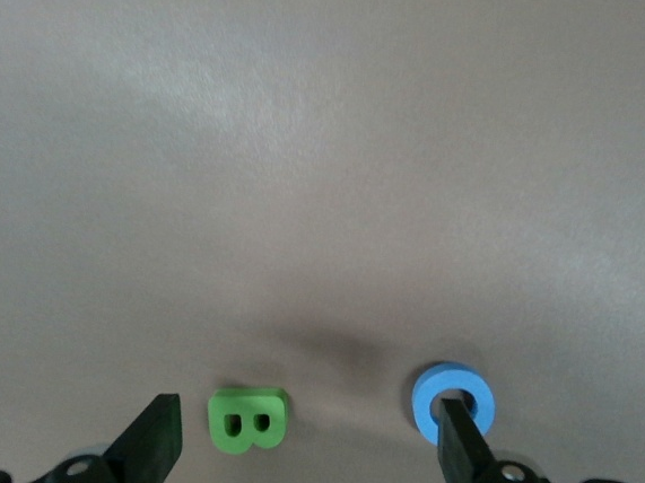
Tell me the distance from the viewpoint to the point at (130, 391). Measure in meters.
About 0.187 m
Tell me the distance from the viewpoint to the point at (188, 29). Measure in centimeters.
About 17.4 cm
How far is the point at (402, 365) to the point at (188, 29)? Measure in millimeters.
About 158 mm
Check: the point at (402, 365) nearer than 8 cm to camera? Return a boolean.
False
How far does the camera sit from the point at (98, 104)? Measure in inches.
About 7.0 in
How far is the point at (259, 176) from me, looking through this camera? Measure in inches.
About 6.9 in
